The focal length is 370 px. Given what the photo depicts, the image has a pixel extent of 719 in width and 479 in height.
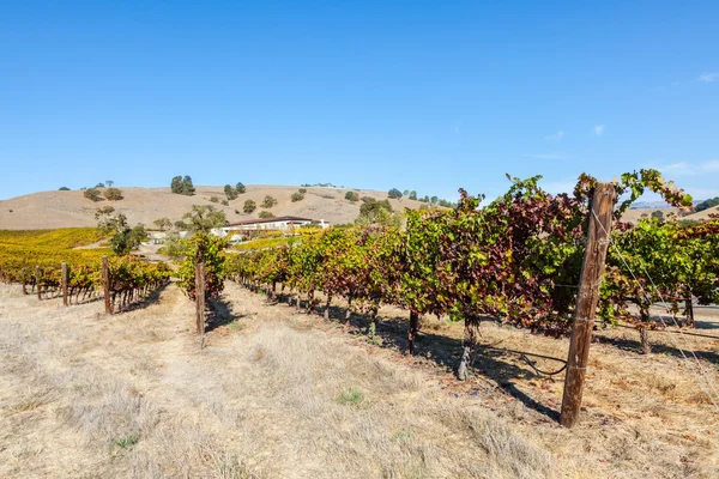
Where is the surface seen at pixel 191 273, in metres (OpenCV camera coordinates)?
(-7.60, 1.54, 16.72)

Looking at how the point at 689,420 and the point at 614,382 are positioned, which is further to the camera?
the point at 614,382

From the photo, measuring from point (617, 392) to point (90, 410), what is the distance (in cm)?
1160

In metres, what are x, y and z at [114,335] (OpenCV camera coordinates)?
(-9.97, 3.92, 15.07)

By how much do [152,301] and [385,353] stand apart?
2125 centimetres

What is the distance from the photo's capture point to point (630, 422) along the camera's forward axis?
6918 mm

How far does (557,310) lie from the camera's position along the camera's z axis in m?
8.07

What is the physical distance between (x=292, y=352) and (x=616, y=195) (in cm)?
933

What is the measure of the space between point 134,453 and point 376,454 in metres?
4.04

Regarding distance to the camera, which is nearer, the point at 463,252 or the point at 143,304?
the point at 463,252

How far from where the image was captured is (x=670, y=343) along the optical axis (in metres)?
13.3

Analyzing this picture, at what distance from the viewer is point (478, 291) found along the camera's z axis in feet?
29.5

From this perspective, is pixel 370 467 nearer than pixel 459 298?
Yes

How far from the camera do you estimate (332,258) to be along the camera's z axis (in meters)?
17.5

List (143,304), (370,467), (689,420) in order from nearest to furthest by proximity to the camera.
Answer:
1. (370,467)
2. (689,420)
3. (143,304)

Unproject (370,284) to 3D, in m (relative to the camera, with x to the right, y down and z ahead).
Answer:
(0.42, 1.66, 13.68)

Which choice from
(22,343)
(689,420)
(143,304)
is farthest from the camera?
(143,304)

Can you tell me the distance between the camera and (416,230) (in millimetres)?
11203

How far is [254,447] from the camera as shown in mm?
6465

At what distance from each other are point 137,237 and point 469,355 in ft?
210

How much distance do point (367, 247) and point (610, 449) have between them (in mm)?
10514

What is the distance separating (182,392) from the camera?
9148 millimetres

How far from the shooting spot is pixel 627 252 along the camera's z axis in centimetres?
844
